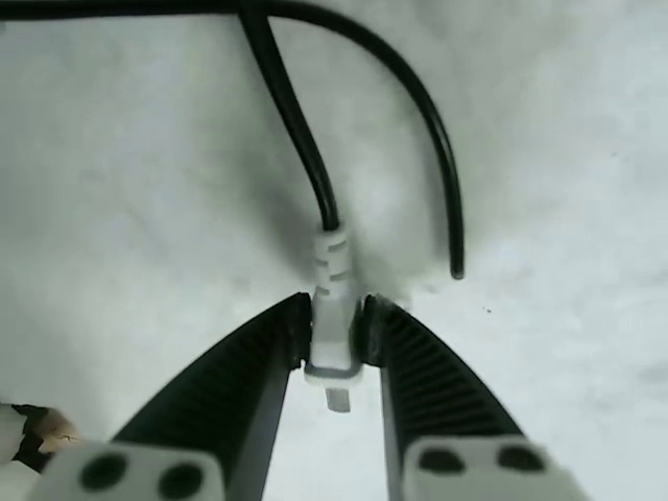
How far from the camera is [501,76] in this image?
96 mm

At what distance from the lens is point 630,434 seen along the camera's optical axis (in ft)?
0.470

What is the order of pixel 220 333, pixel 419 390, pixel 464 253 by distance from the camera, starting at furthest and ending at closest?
pixel 220 333 > pixel 464 253 > pixel 419 390

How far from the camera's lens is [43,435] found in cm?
17.6

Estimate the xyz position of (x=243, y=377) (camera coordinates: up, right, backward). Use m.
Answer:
(-0.026, -0.021, -0.098)

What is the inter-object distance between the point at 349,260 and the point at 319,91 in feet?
0.133

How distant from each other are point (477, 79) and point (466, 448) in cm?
7.0

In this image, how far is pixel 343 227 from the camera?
11.4 centimetres

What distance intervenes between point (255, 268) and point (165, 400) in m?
0.044

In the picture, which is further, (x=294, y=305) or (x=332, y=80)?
(x=294, y=305)

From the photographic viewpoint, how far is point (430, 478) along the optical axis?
7.1 centimetres

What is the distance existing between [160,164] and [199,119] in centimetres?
1.6

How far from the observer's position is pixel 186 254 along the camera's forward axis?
12.7cm

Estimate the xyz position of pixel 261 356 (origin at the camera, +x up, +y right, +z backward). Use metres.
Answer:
(-0.023, -0.018, -0.104)

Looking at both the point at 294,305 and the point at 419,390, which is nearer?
the point at 419,390

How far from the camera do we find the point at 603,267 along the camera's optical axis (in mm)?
115

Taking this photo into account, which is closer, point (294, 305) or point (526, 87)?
point (526, 87)

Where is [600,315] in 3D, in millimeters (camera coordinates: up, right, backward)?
(-17, 66, -122)

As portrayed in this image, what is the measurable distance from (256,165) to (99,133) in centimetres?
3.8

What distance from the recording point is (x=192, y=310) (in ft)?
0.450

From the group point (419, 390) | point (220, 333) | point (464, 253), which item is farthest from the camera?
point (220, 333)

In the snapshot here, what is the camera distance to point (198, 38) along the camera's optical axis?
0.098 m

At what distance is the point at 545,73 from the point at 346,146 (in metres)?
0.043
